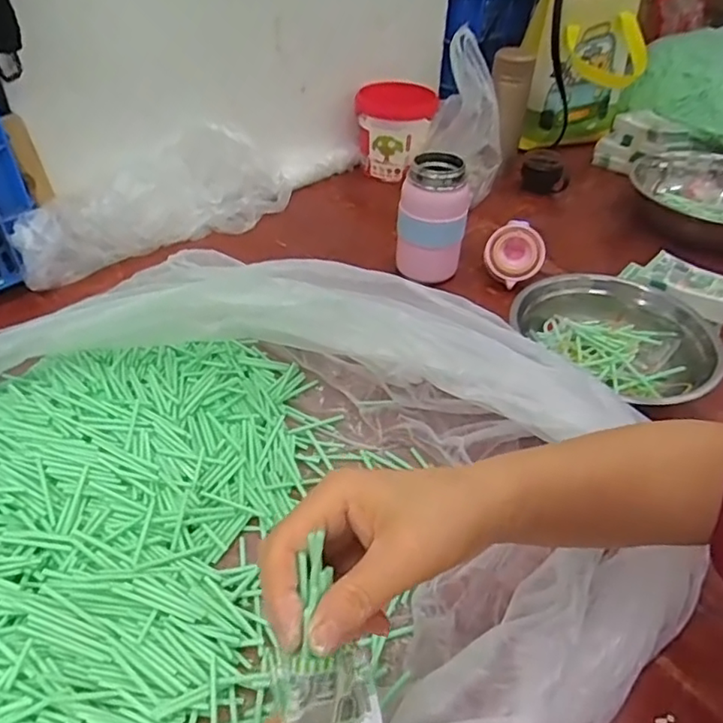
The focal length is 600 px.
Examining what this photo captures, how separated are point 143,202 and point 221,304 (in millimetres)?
318

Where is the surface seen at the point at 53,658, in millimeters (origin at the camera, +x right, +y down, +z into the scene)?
(-201, 194, 384)

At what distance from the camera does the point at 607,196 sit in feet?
3.21

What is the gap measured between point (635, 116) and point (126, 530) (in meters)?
1.08

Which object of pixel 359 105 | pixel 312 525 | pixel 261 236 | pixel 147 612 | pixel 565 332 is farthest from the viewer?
pixel 359 105

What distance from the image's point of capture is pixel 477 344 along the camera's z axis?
1.749 ft

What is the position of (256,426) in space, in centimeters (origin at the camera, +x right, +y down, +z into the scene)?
(-10.1, 6.2, 56.8)

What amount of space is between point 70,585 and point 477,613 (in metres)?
0.29

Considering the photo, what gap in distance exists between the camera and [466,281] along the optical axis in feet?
2.62

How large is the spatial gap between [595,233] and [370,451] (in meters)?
0.59

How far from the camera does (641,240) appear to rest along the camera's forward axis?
2.979 feet

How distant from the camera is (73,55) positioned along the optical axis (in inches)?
29.49

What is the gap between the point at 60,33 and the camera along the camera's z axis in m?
0.73

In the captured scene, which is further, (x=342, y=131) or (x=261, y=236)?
(x=342, y=131)

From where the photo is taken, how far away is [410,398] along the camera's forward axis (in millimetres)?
609

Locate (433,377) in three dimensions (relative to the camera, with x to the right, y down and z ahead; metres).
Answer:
(0.064, 0.014, 0.533)

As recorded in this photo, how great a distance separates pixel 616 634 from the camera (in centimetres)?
40.5

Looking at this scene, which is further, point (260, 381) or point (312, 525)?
point (260, 381)

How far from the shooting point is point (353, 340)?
0.56 meters

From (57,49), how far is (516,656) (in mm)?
835

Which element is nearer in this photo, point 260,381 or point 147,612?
point 147,612

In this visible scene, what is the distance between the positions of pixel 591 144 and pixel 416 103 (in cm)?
46.5

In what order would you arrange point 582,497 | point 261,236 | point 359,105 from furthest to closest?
1. point 359,105
2. point 261,236
3. point 582,497
